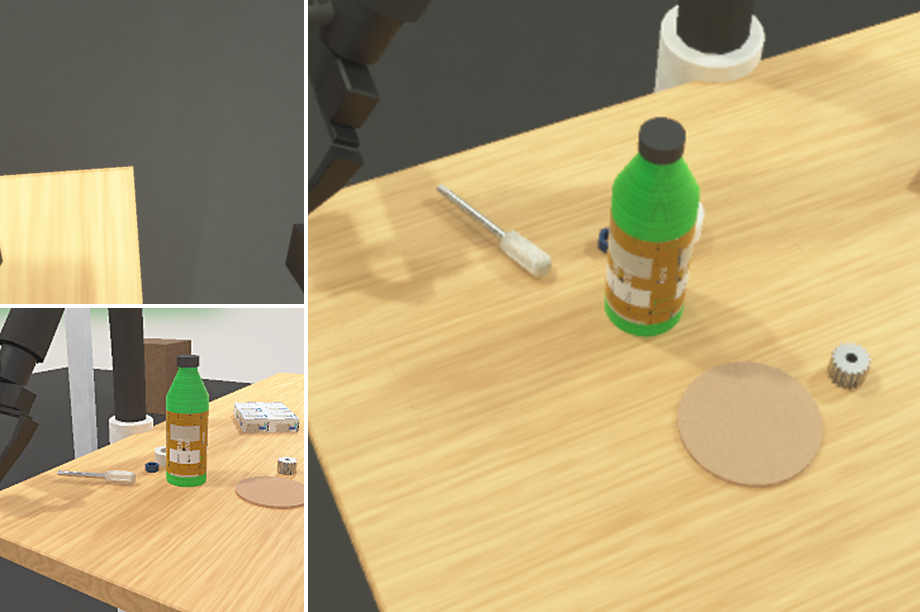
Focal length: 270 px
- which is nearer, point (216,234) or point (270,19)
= point (216,234)
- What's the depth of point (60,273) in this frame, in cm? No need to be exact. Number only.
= 13
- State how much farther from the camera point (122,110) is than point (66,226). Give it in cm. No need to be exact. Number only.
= 76
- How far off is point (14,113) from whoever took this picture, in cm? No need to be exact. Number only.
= 86
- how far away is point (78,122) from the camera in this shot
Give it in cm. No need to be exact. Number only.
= 87
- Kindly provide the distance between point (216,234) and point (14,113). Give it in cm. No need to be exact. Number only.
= 74
